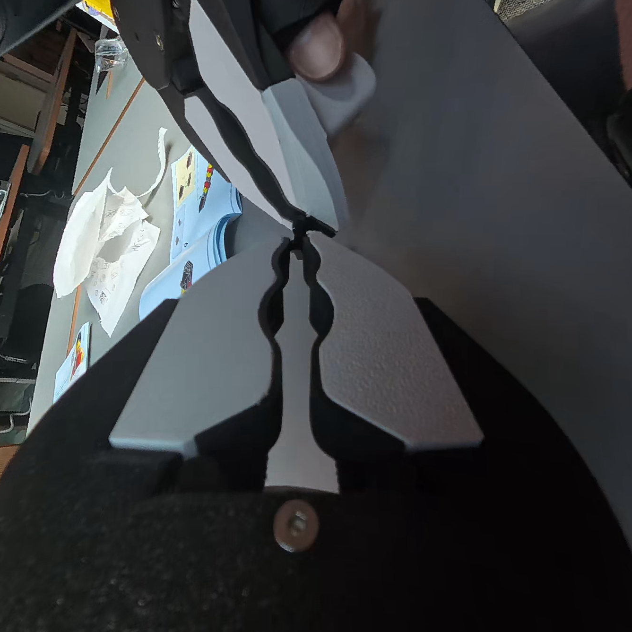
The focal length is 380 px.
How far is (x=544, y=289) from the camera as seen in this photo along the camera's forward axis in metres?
0.129

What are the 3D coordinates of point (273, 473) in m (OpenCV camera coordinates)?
(-0.022, 0.077, 0.205)

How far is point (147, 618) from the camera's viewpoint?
0.151 feet

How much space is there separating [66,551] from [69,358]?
0.542m

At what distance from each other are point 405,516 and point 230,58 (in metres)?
0.133

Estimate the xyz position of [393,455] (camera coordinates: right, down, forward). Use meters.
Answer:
(0.013, 0.022, 0.067)

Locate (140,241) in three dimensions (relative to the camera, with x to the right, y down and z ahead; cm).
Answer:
(-18.4, -8.0, 38.3)

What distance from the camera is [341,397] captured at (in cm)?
7.4

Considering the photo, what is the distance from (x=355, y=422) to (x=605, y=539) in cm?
3.6

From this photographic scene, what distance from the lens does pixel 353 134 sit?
0.656 feet

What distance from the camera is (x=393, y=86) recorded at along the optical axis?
18.5cm

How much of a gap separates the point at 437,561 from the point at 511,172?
0.442ft

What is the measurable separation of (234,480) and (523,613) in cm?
17.6

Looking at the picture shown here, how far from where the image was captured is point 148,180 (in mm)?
431

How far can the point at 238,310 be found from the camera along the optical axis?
0.297 ft

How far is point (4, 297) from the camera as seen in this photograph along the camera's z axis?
1.626 meters

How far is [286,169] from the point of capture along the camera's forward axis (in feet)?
0.423

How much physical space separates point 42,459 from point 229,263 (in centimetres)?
6.1
